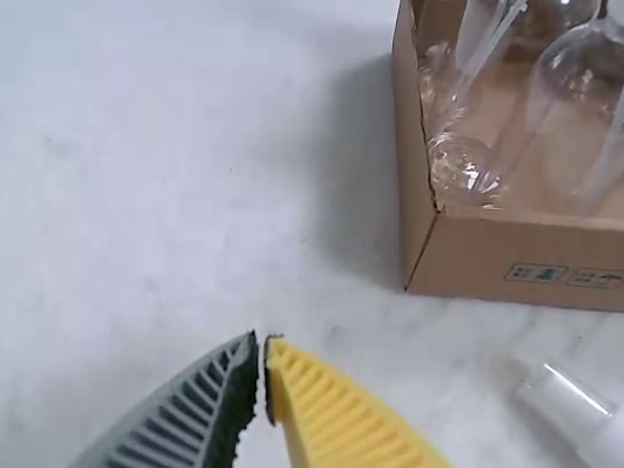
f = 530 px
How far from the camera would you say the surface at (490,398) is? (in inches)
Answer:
9.4 inches
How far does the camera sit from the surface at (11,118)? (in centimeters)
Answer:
31.9 centimeters
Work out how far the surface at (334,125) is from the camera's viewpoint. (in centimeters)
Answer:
32.6 centimeters
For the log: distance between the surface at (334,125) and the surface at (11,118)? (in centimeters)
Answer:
19.6 centimeters
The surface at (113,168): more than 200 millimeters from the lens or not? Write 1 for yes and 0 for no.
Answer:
1
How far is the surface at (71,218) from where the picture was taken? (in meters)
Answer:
0.281 meters
